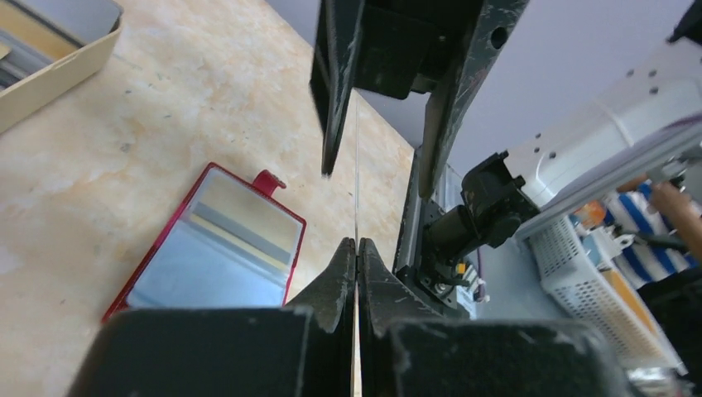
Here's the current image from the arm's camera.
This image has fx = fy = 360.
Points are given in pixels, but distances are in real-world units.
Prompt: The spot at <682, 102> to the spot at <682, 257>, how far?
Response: My estimate is 1.350 m.

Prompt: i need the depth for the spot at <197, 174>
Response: Roughly 0.298 m from the viewpoint.

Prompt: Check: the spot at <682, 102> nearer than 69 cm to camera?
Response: Yes

